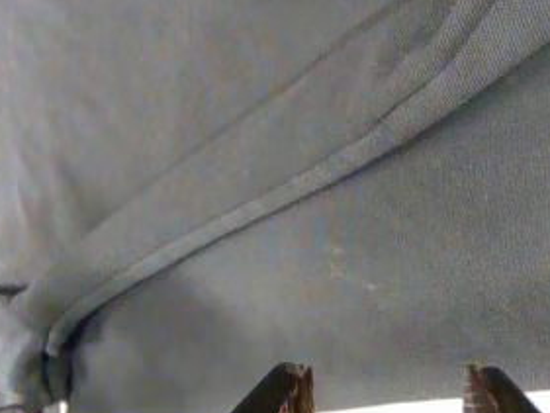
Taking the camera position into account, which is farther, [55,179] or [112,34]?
[55,179]

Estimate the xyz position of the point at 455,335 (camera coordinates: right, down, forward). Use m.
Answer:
(0.057, 0.041, 0.198)

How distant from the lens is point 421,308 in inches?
8.07

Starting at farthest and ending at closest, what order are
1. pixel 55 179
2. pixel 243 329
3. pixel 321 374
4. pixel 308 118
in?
1. pixel 55 179
2. pixel 243 329
3. pixel 321 374
4. pixel 308 118

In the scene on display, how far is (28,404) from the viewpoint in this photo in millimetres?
388

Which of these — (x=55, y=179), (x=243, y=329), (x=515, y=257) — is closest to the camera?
(x=515, y=257)

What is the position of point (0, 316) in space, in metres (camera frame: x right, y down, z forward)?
(-0.153, 0.061, 0.400)

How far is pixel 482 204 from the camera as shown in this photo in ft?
0.596

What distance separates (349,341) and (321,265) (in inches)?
1.14

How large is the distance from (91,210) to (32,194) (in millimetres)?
61

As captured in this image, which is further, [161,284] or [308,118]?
[161,284]

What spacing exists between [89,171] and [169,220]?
0.064 metres

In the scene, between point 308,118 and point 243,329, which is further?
point 243,329

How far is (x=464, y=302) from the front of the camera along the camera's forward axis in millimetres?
193

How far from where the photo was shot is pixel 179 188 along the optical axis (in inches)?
11.18

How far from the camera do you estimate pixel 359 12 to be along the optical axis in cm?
19.9

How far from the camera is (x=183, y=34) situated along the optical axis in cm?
26.3

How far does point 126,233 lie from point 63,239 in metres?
0.062

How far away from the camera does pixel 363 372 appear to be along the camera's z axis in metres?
0.229

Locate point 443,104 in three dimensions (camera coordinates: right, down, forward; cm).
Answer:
(5.1, -3.0, 18.4)

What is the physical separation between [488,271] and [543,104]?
0.053 m

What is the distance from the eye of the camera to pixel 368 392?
23.0 centimetres

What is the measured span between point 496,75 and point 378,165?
51mm
